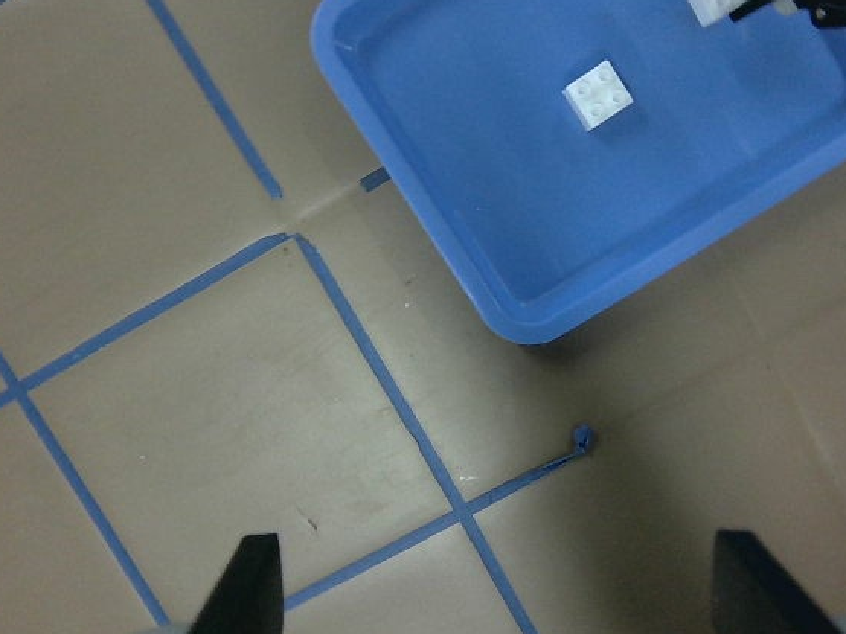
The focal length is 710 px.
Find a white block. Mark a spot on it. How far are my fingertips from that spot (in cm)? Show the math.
Where the fingertips would meet: at (500, 539), depth ≈ 16.0 cm
White block: at (596, 96), depth ≈ 46.0 cm
Ahead = object depth - fingertip depth = 46.0 - 16.0 = 30.0 cm
Right of the fingertips ≈ 8.6 cm
Down from the fingertips ≈ -18.1 cm
Straight-line distance = √(ahead² + right² + down²) = √(30.0² + 8.6² + (-18.1)²) = 36.1 cm
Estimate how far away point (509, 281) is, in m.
0.50
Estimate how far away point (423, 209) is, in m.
0.46
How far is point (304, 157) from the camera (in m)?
0.49
